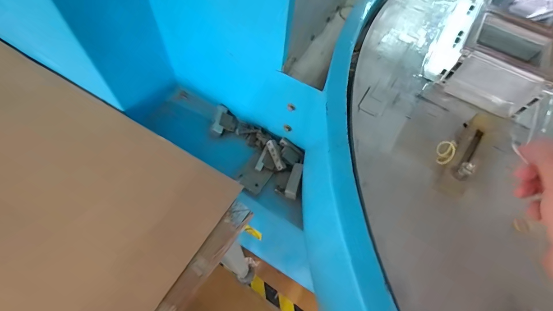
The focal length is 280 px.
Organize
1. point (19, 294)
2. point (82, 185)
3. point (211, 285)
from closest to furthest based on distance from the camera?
1. point (82, 185)
2. point (19, 294)
3. point (211, 285)

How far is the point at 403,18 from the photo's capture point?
497 millimetres

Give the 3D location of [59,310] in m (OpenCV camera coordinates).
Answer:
(-0.396, 0.284, 0.510)

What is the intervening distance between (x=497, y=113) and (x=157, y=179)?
55.3cm

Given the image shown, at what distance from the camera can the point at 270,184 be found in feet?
1.818

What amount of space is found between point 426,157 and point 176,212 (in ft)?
1.592

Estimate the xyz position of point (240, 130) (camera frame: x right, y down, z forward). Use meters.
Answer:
(-0.079, -0.054, 0.609)

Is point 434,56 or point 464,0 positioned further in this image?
point 464,0

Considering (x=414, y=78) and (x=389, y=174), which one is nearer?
(x=389, y=174)

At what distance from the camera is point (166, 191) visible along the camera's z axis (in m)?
0.545

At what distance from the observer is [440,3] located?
522 millimetres

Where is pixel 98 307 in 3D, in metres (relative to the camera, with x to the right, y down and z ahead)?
(-0.359, 0.305, 0.561)

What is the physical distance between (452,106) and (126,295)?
2.330 feet

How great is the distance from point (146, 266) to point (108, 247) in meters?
0.110

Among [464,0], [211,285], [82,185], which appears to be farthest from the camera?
[211,285]

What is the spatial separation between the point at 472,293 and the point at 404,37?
1.277 feet

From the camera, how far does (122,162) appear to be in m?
0.418

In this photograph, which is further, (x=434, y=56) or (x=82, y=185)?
(x=434, y=56)

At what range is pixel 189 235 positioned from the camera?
0.643 meters

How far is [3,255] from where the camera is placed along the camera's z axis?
1.279 ft

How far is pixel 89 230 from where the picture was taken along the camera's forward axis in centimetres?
47.1

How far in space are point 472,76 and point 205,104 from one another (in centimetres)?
58.0

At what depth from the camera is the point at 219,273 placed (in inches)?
42.02
